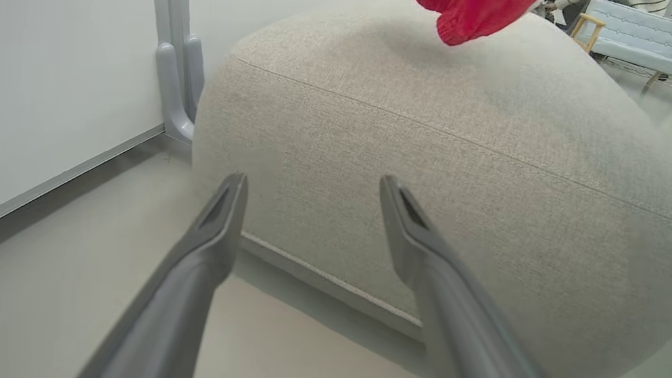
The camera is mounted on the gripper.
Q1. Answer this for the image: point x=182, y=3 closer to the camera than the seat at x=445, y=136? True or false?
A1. False.

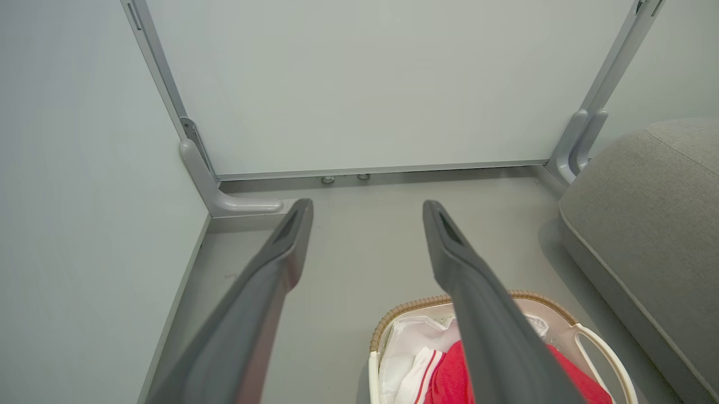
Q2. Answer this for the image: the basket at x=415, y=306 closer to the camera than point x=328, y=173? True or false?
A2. True.

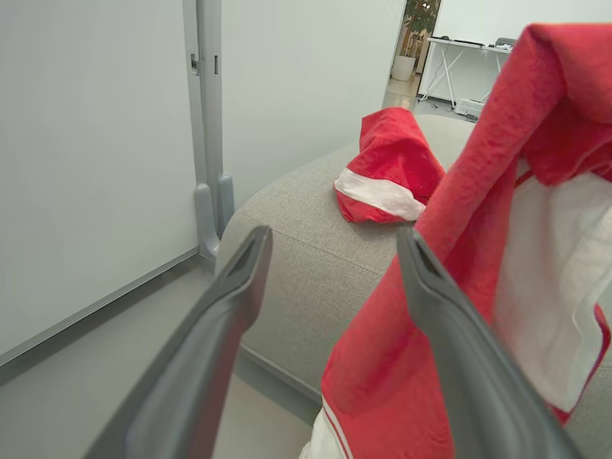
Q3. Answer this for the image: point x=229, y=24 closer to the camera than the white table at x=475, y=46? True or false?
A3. True.

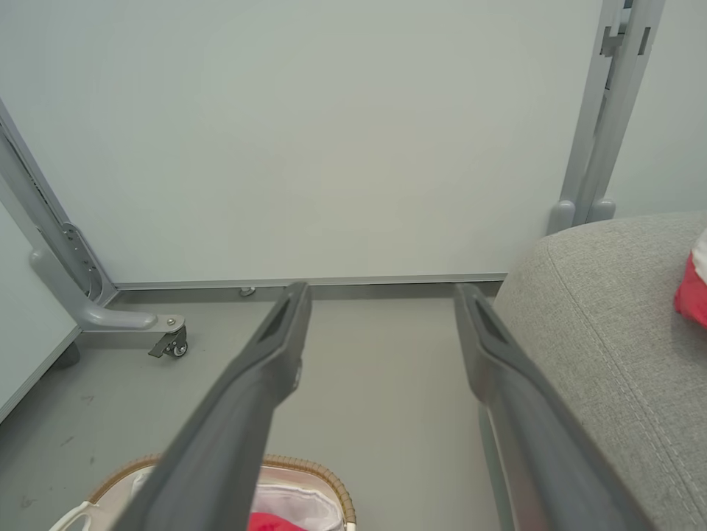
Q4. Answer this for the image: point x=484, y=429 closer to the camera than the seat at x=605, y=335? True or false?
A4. False.

